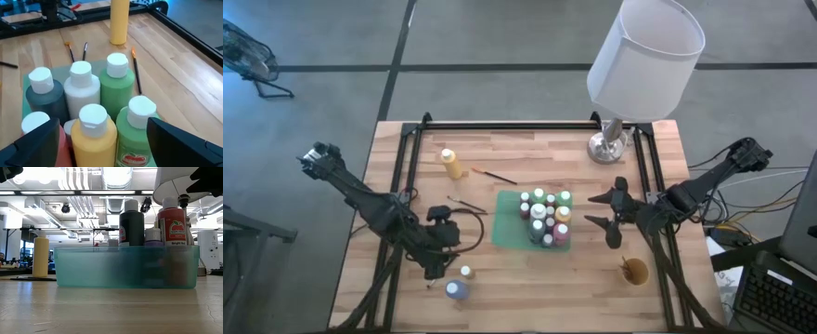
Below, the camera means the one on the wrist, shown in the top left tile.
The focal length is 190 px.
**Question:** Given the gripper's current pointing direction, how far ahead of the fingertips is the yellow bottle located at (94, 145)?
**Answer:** 2.6 in

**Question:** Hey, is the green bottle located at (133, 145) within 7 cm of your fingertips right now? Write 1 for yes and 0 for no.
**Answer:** 0

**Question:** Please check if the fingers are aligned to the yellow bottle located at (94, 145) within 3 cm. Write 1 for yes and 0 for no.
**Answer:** 0

